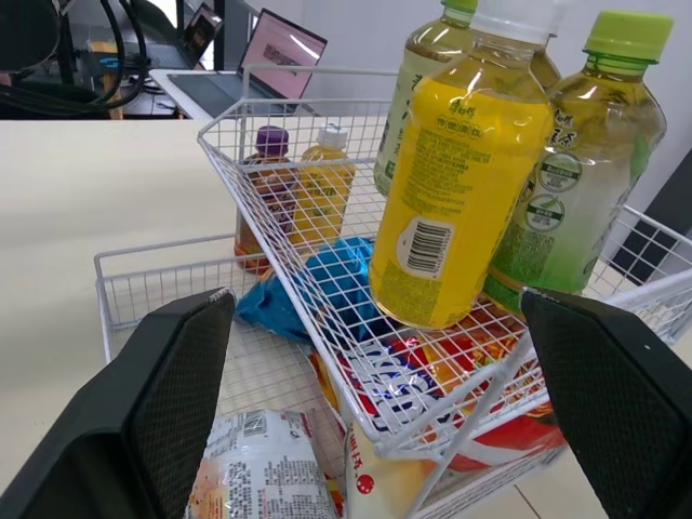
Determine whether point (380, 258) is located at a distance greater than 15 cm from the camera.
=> yes
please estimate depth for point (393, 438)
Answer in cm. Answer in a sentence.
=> In this image, the depth of point (393, 438) is roughly 13.4 cm.
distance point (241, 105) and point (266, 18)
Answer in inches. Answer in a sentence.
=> Between point (241, 105) and point (266, 18), the distance is 42.8 in.
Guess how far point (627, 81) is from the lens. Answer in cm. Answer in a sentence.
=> The z-distance from the camera to point (627, 81) is 17.7 cm.
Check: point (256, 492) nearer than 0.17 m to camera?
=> no
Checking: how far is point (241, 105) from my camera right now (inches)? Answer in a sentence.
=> From the viewpoint of this photo, point (241, 105) is 12.0 in away.
